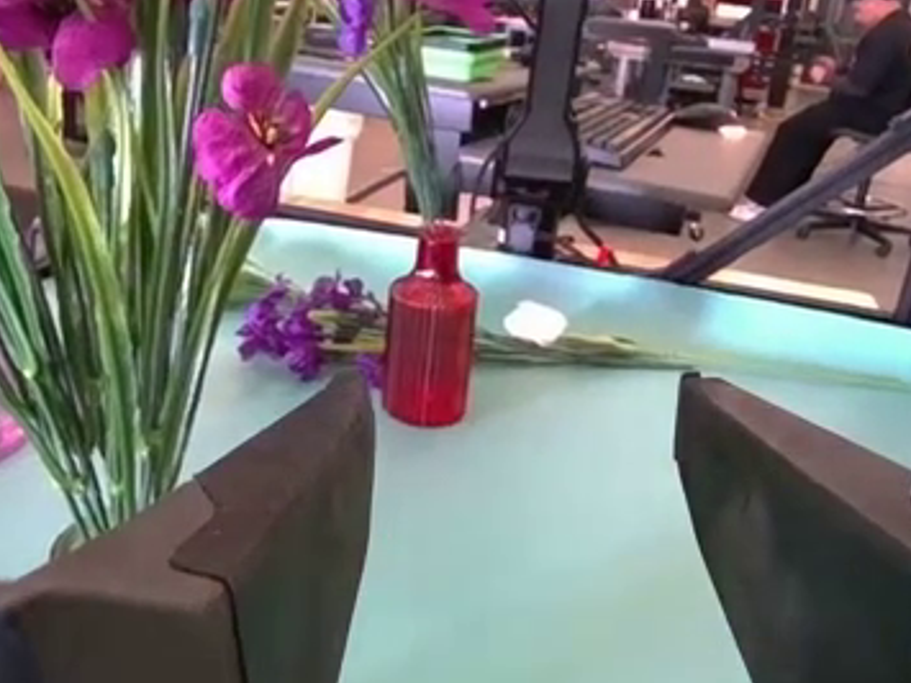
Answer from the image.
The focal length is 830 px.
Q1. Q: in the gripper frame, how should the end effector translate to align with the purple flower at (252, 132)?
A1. left by 5.8 cm, up by 1.8 cm

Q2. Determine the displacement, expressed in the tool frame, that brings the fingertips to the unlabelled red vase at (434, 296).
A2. left by 2.5 cm, down by 14.2 cm, forward by 38.8 cm

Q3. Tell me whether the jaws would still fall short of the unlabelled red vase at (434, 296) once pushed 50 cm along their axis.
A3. no

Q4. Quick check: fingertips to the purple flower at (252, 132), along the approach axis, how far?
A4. 9.7 cm

